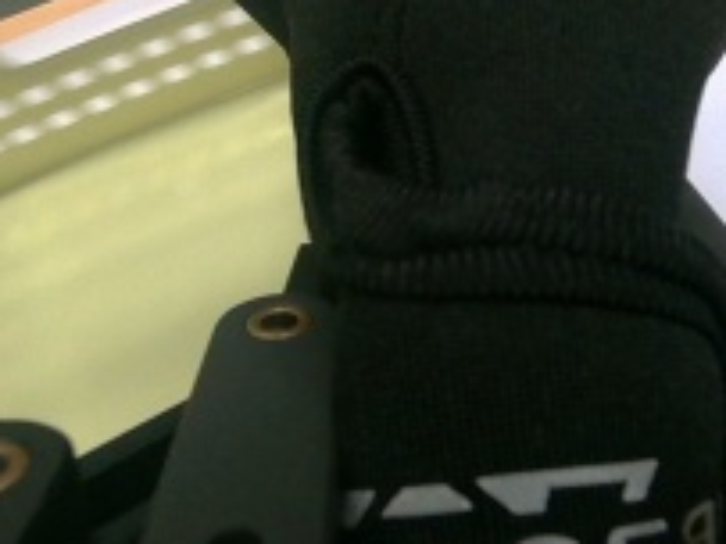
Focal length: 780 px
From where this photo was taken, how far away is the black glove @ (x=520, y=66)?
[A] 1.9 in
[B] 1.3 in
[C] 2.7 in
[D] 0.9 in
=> C
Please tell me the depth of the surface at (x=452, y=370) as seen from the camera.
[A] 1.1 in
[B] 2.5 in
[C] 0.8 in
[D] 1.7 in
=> B
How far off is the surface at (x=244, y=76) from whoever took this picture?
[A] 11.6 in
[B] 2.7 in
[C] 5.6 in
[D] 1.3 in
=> A
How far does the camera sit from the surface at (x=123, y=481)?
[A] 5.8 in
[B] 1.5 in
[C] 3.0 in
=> C
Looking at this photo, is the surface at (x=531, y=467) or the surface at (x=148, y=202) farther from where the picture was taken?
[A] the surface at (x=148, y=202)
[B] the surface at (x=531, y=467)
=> A
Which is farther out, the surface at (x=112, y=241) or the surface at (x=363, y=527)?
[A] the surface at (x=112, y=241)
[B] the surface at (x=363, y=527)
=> A
